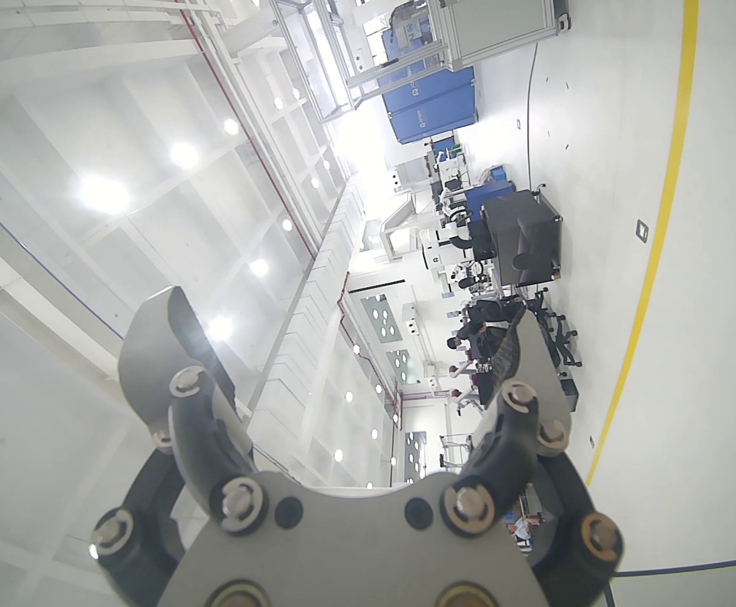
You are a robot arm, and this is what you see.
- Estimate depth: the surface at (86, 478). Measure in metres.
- ~2.39 metres
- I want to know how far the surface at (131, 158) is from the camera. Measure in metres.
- ~3.40 metres
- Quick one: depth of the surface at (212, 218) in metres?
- ~4.41 metres
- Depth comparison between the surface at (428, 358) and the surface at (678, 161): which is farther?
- the surface at (428, 358)
